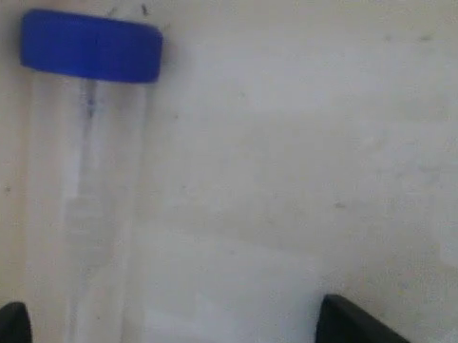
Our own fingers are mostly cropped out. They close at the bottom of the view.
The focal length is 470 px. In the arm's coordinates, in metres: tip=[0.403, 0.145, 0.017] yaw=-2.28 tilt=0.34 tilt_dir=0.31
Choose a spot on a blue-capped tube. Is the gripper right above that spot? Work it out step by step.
Blue-capped tube: pixel (79, 246)
Spot straight below the gripper: (195, 300)
Error right in the image ≈ -0.035 m
Error up in the image ≈ 0.015 m
Image right, in the arm's axes = (cos(yaw), sin(yaw)) = (cos(-2.28), sin(-2.28)) = (-0.651, -0.759)
Image up, in the arm's axes = (-sin(yaw), cos(yaw)) = (0.759, -0.651)
Move = error right × image right + error up × image up = -0.035 × (-0.651, -0.759) + 0.015 × (0.759, -0.651) = (0.034, 0.017) m
Goal = tip + move = (0.403, 0.145) + (0.034, 0.017) = (0.437, 0.162) m
Distance to move = √(0.034² + 0.017²) = 0.038 m
Lined up (within 0.02 m)? 0.038 ≥ 0.02, so no
